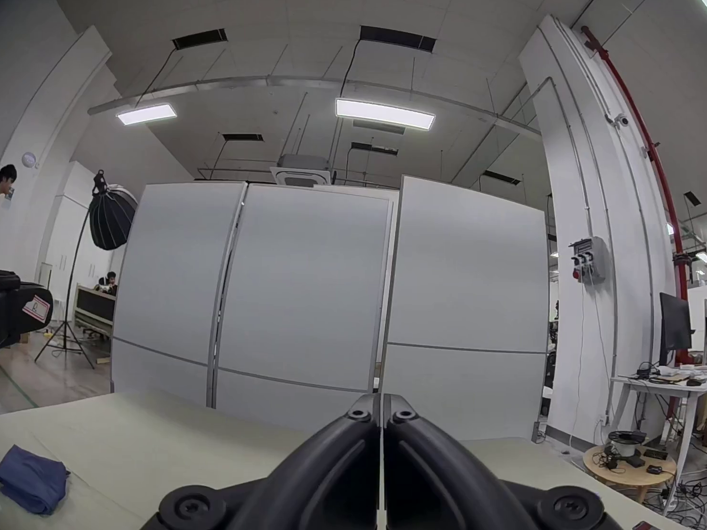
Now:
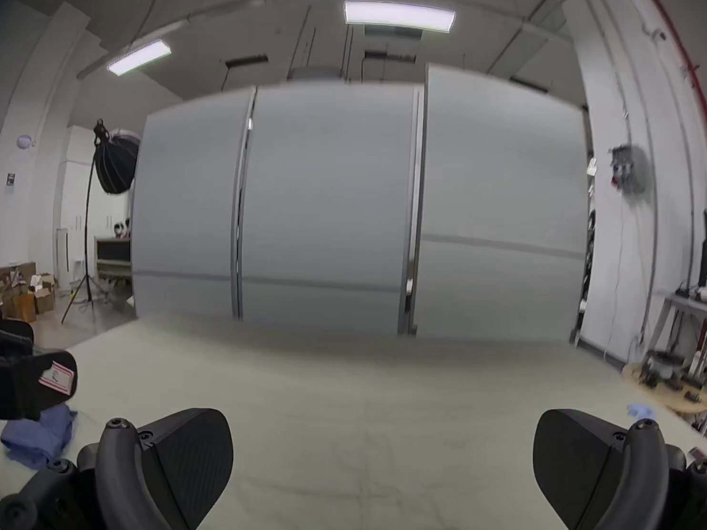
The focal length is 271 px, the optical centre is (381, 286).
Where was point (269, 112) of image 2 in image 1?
[258, 209]
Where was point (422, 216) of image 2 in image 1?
[389, 322]
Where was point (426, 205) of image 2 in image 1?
[394, 312]
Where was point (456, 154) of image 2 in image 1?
[423, 264]
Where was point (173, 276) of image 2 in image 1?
[152, 349]
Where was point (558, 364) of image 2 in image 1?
[512, 458]
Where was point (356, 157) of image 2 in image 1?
[332, 263]
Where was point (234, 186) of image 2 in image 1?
[218, 275]
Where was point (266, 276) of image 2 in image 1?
[241, 366]
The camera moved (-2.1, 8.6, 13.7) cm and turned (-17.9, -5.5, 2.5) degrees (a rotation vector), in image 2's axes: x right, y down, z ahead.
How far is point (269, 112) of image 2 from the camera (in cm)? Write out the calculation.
Same point in image 1: (258, 209)
Lens distortion: too large to triangulate
Depth ~ 130.9 cm
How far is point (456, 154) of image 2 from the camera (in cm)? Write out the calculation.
Same point in image 1: (423, 264)
Lens distortion: too large to triangulate
Depth ~ 136.4 cm
